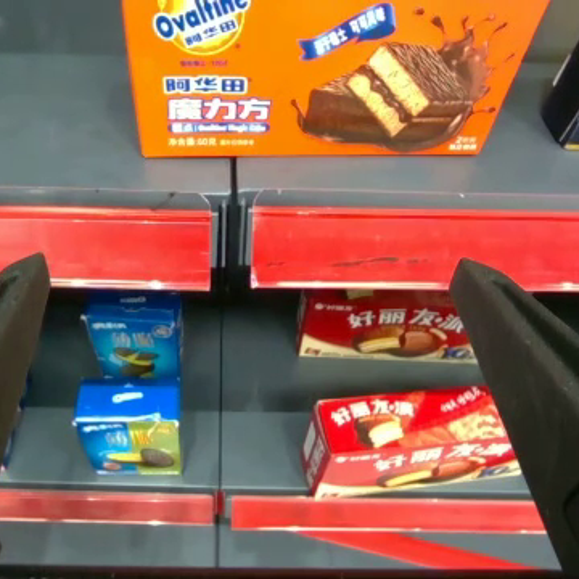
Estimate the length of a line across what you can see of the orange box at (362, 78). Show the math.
Actual size ≈ 17.0 cm
Endpoints: (132, 78), (513, 78)
Size in the image = 513 − 132 = 381 px
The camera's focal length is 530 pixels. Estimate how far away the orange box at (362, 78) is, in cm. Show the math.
Depth = focal length × actual size / size in the image = 530 × 17.0 / 381 = 23.6 cm
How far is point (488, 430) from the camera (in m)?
0.472
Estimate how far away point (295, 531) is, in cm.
54.5
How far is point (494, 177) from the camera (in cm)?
25.6
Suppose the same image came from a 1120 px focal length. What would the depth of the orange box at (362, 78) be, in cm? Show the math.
Depth = focal length × actual size / size in the image = 1120 × 17.0 / 381 = 50.0 cm
